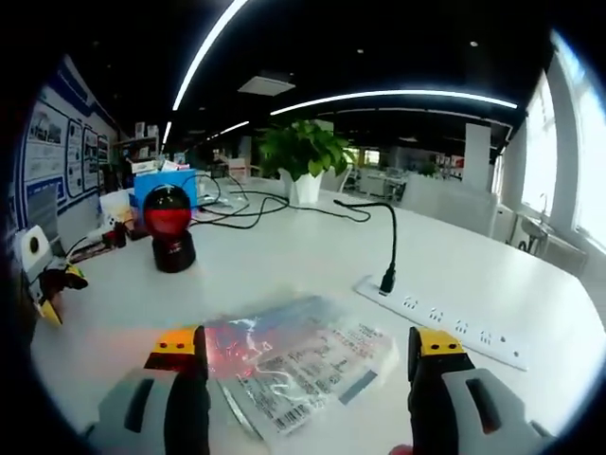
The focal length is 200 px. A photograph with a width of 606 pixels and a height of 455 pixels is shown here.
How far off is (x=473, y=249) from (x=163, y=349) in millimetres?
623

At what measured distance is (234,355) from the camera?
0.483ft

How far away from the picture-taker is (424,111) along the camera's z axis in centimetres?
354.0

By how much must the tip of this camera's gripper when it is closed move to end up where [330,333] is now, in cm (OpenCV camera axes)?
(0.4, 4.1, 5.1)

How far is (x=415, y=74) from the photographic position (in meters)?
2.21

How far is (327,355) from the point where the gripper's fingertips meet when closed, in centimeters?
5.7

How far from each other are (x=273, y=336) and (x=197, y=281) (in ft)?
0.54

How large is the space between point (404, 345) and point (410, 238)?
0.35m

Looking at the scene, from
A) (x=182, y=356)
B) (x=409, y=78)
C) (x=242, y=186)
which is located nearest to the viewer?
(x=182, y=356)

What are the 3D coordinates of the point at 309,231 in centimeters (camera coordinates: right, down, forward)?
(-1.5, -0.5, 47.7)

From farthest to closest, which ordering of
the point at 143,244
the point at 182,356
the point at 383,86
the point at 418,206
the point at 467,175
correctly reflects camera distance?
the point at 467,175 → the point at 383,86 → the point at 418,206 → the point at 143,244 → the point at 182,356

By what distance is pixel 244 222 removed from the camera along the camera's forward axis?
516 millimetres

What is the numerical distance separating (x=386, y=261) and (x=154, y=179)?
26.09 inches

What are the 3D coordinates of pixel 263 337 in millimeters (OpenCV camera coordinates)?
(-50, 100, 170)

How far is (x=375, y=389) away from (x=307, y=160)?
0.64 metres

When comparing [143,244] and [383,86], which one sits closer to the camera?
[143,244]

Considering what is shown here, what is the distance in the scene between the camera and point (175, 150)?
16.016 feet

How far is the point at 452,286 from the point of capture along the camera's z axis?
275mm

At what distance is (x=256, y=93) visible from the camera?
3.49 m

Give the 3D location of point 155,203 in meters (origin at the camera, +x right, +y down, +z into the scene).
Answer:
(-0.245, -0.047, 0.234)

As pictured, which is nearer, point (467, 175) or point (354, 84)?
point (354, 84)

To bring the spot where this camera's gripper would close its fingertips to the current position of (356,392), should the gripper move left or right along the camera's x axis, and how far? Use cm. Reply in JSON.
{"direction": "right", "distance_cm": 2.3}

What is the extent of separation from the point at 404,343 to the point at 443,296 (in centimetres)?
12.7

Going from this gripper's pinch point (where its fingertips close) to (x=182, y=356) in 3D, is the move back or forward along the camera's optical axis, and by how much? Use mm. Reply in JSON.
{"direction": "back", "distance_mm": 65}

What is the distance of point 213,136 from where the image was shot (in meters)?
5.26

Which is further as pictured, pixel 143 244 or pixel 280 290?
pixel 143 244

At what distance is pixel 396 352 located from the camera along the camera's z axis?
17.2 centimetres
